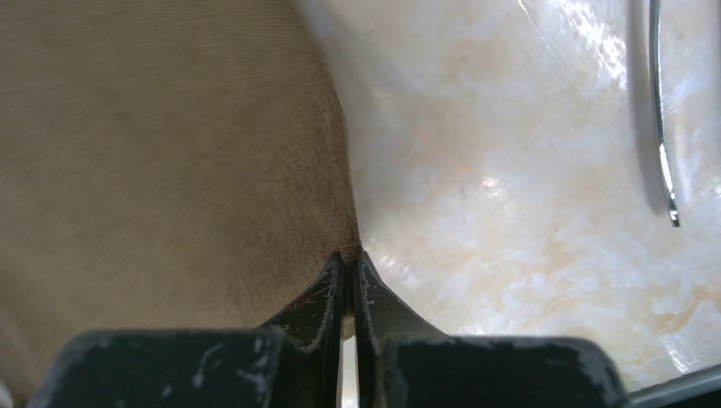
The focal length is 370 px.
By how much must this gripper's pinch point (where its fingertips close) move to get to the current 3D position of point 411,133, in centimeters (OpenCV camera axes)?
(2.5, -5.2, 0.7)

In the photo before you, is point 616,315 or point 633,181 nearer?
point 633,181

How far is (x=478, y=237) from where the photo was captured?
17.2cm

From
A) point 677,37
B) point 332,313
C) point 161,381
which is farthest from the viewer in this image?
point 677,37

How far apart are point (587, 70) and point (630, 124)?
0.03 m

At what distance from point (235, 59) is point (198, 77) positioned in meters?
0.02

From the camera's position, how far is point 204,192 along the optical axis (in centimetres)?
19.8

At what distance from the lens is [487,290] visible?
0.18 meters

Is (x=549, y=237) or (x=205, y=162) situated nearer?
(x=549, y=237)

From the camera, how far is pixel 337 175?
17.4 cm

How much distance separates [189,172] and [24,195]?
0.11 meters

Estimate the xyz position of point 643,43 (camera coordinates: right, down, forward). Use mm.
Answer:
(96, -55, 123)

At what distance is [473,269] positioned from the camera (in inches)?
7.13

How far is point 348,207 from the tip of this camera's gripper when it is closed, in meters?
0.04

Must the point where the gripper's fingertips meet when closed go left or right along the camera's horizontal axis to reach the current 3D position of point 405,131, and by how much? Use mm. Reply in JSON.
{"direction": "right", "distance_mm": 23}

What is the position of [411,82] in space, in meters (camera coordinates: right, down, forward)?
(0.020, -0.050, 0.147)

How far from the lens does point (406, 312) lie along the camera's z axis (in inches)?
3.36

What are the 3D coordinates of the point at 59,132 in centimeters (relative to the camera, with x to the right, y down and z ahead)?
(-16.3, -4.0, 19.6)

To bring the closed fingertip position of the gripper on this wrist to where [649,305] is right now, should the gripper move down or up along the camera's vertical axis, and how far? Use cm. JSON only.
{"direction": "down", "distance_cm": 2.5}

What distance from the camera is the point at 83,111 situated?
0.19 meters

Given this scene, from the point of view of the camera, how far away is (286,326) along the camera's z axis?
7.5cm

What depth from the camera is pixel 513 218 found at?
0.16 meters

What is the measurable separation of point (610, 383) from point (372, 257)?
16.2cm

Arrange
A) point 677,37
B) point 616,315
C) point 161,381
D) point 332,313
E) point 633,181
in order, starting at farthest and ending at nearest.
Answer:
point 616,315, point 633,181, point 677,37, point 332,313, point 161,381

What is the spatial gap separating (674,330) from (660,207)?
2.68 inches

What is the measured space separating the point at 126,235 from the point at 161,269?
0.097 ft

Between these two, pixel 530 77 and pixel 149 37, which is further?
pixel 149 37
